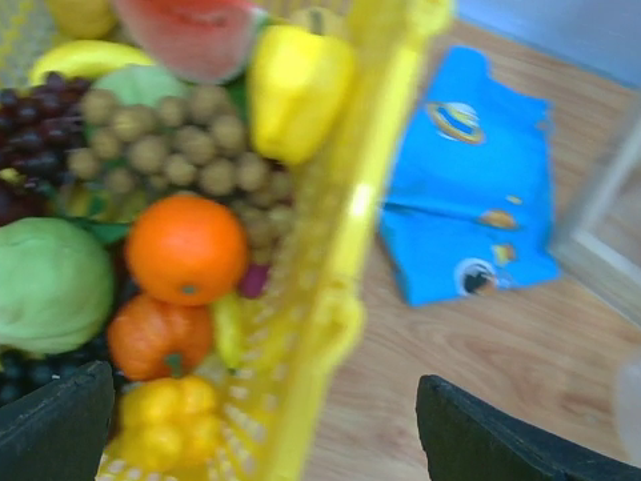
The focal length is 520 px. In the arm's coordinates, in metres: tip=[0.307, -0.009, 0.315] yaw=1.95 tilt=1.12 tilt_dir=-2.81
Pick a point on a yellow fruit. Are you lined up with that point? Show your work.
Yellow fruit: pixel (84, 15)
Going straight down, the gripper lands at: (233, 417)
Gap right in the image ≈ -0.135 m
Gap up in the image ≈ 0.324 m
Image right, in the arm's axes = (cos(yaw), sin(yaw)) = (cos(1.95), sin(1.95)) = (-0.370, 0.929)
Image up, in the arm's axes = (-sin(yaw), cos(yaw)) = (-0.929, -0.370)
Move = gap right · image right + gap up · image up = -0.135 · (-0.370, 0.929) + 0.324 · (-0.929, -0.370) = (-0.251, -0.245) m
New position = tip + move = (0.307, -0.009) + (-0.251, -0.245) = (0.056, -0.254) m
Length of the move = √((-0.251)² + (-0.245)²) = 0.351 m
Lined up (within 0.02 m)? 0.351 ≥ 0.02, so no
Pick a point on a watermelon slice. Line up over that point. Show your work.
Watermelon slice: pixel (199, 32)
Going straight down, the gripper lands at: (233, 417)
Gap right in the image ≈ -0.038 m
Gap up in the image ≈ 0.281 m
Image right, in the arm's axes = (cos(yaw), sin(yaw)) = (cos(1.95), sin(1.95)) = (-0.370, 0.929)
Image up, in the arm's axes = (-sin(yaw), cos(yaw)) = (-0.929, -0.370)
Move = gap right · image right + gap up · image up = -0.038 · (-0.370, 0.929) + 0.281 · (-0.929, -0.370) = (-0.247, -0.139) m
New position = tip + move = (0.307, -0.009) + (-0.247, -0.139) = (0.060, -0.148) m
Length of the move = √((-0.247)² + (-0.139)²) = 0.283 m
Lined up before moving (within 0.02 m)? 0.283 ≥ 0.02, so no
